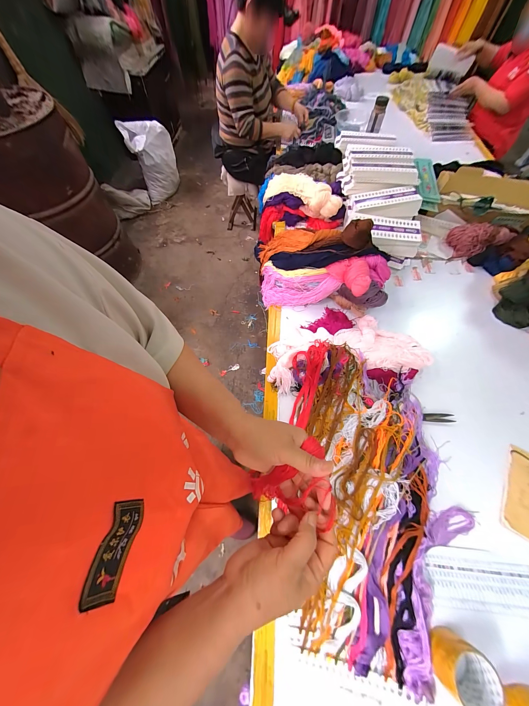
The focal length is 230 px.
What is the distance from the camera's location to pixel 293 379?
0.710 m

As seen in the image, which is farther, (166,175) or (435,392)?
(166,175)

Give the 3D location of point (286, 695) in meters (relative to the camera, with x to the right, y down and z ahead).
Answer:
(0.042, 0.649, 0.445)

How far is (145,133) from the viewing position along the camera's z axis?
1.867 meters

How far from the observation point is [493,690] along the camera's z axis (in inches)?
16.26

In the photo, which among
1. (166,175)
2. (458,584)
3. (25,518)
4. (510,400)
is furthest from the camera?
(166,175)

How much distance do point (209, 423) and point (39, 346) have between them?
204 mm

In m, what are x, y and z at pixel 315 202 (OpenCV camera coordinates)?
(0.220, -0.642, 1.003)

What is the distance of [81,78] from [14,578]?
288.3 cm

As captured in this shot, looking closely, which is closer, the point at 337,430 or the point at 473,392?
the point at 337,430

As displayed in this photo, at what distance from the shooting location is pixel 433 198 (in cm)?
101.6

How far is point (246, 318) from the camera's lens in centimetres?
160.5

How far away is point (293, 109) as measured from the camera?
1.631m

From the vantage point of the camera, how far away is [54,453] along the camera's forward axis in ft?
0.478

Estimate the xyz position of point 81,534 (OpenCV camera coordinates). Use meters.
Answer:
(-0.118, 0.117, 0.151)

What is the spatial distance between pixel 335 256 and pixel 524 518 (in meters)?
0.836

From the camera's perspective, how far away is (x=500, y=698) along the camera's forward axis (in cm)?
40.4

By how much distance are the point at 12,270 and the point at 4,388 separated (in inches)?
3.04

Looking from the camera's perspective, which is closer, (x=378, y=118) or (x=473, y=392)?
(x=473, y=392)

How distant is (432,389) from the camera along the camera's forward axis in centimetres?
73.0

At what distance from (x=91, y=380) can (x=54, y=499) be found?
0.078m

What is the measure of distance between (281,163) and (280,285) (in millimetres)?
747

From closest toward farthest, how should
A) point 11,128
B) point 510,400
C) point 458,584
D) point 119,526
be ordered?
1. point 119,526
2. point 458,584
3. point 510,400
4. point 11,128
